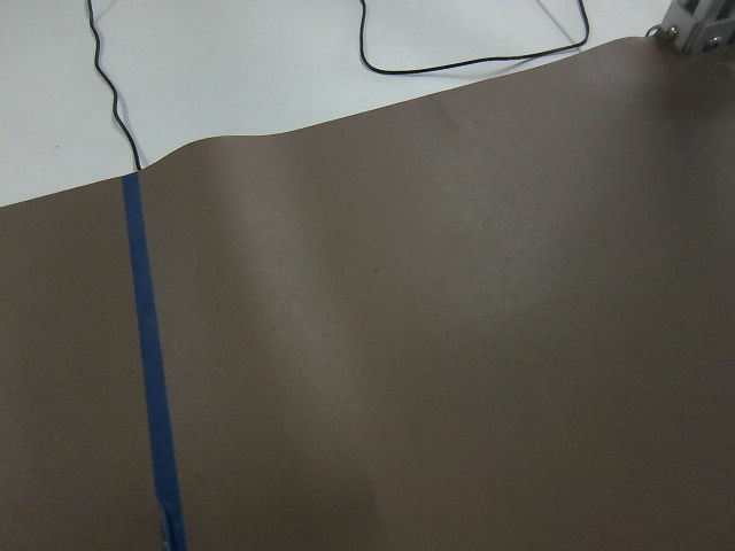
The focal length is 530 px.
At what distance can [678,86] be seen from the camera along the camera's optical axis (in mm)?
348

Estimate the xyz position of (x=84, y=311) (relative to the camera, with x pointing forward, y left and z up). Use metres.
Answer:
(0.280, 0.149, -0.017)

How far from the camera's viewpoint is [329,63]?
53.7cm

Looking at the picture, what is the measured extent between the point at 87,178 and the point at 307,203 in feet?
0.878

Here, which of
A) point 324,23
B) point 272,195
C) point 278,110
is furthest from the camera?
point 324,23

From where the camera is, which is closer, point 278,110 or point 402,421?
point 402,421

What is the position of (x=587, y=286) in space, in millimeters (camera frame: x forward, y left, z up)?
(277, -114, -4)

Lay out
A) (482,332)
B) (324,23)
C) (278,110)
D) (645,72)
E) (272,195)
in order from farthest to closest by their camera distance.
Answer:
(324,23), (278,110), (645,72), (272,195), (482,332)

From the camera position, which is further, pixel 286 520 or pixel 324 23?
pixel 324 23

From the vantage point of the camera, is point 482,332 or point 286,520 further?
point 482,332

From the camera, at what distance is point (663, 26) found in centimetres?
36.4

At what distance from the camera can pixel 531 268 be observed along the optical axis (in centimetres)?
28.4

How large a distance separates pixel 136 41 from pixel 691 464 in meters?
0.610

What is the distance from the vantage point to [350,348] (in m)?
0.264

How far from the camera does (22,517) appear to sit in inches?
9.04

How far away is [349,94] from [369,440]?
0.369m

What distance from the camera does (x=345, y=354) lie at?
0.861 ft

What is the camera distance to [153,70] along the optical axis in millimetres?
541

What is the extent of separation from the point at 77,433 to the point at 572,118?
329 millimetres

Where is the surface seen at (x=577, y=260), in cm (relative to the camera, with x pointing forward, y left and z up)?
(28.5, -11.2, 1.0)

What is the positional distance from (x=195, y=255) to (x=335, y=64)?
1.050ft

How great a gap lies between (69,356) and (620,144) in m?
0.332

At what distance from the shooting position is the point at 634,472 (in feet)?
0.751
